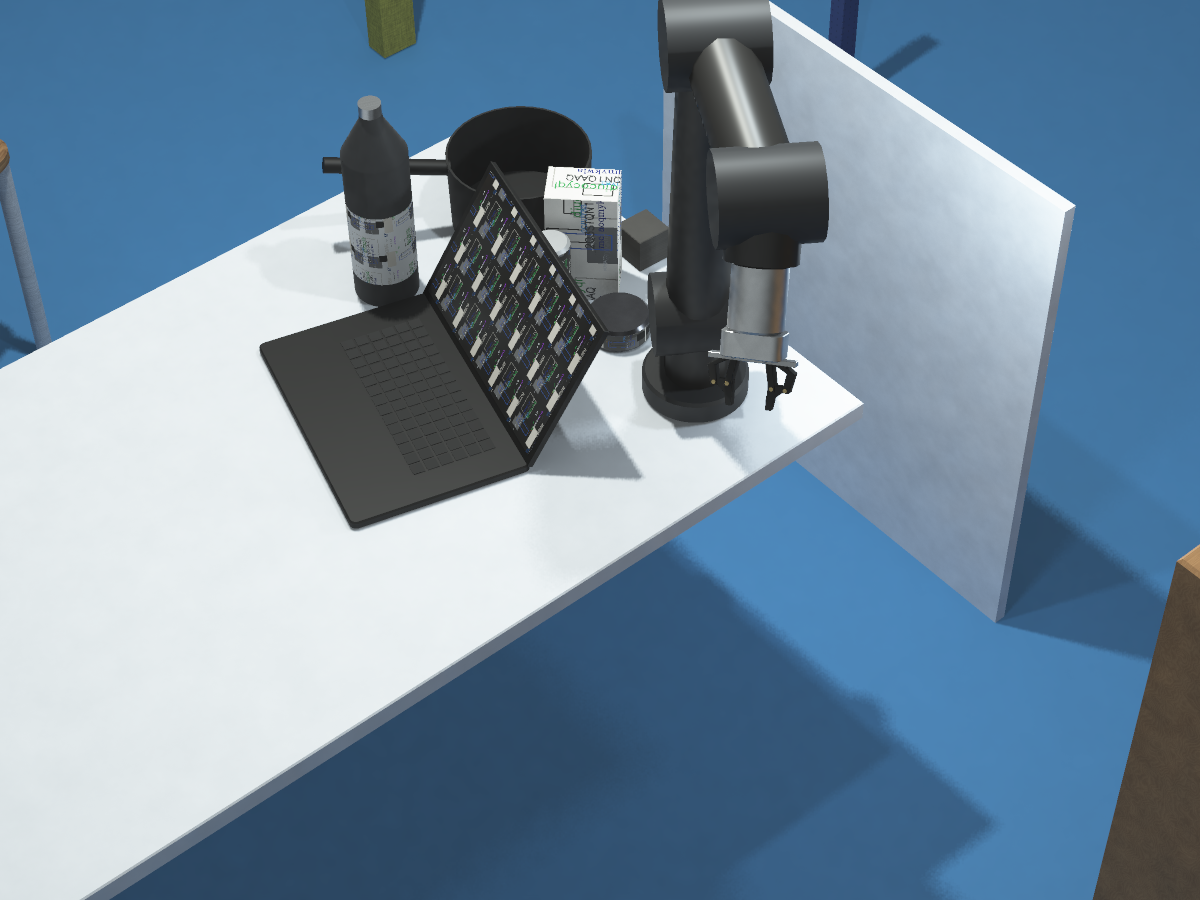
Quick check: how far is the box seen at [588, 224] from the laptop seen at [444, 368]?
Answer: 27 cm
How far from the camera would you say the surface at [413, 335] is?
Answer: 319 cm
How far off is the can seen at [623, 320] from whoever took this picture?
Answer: 317 cm
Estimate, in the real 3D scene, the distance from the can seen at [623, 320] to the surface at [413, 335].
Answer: 28 cm
